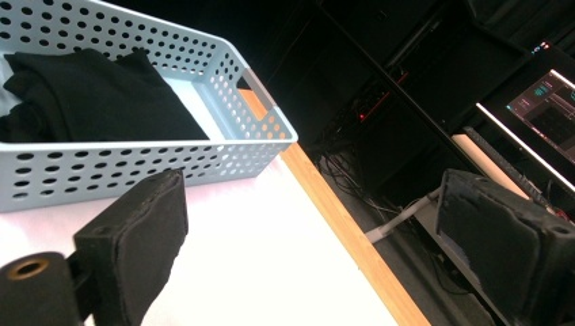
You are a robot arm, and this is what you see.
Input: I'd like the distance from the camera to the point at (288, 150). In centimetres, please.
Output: 53.2
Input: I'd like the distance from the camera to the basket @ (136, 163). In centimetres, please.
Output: 24.8
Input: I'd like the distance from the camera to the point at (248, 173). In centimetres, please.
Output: 38.6
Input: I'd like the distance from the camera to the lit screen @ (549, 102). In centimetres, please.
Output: 124.7
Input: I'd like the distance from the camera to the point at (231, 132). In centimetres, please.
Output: 43.9
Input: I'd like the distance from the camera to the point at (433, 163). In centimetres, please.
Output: 162.2
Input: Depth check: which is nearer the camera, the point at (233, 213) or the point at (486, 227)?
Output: point at (486, 227)
